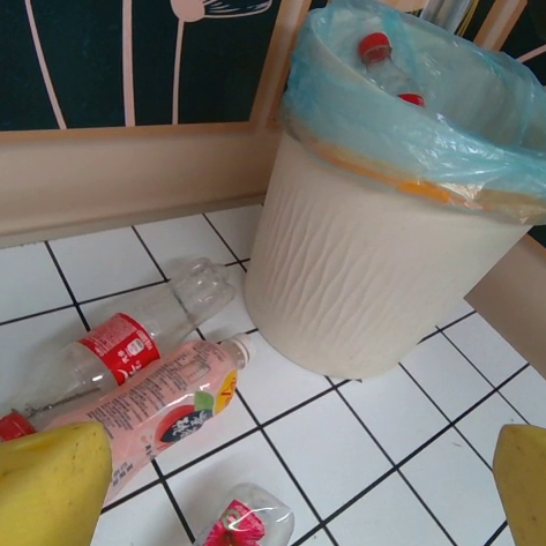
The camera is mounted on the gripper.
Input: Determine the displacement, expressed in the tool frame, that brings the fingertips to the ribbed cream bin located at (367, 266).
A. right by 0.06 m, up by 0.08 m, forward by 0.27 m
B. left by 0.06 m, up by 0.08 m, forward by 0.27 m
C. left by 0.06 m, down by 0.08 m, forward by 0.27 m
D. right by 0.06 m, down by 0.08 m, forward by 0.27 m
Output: D. right by 0.06 m, down by 0.08 m, forward by 0.27 m
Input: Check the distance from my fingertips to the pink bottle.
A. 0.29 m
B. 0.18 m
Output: A. 0.29 m
